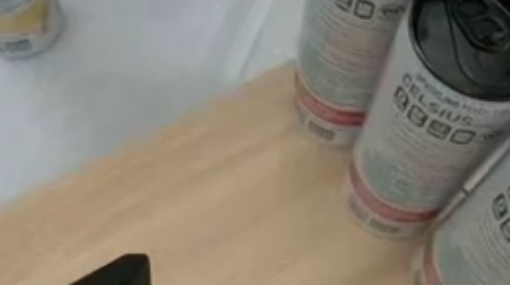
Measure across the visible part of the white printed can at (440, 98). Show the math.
Real size ≈ 5.1 cm
Opposite edges: (391, 54), (494, 147)
Size in the image = sqrt((494 - 391)^2 + (147 - 54)^2) = 139 px
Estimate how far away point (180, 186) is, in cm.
34.1
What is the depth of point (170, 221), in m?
0.333
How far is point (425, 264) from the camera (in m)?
0.302
